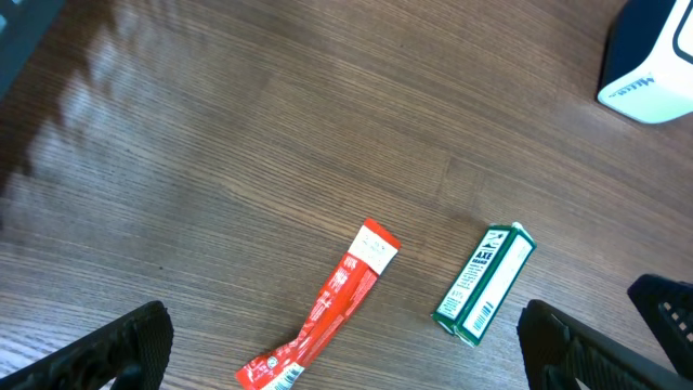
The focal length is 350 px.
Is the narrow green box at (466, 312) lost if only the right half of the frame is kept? no
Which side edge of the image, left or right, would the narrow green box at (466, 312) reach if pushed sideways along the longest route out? left
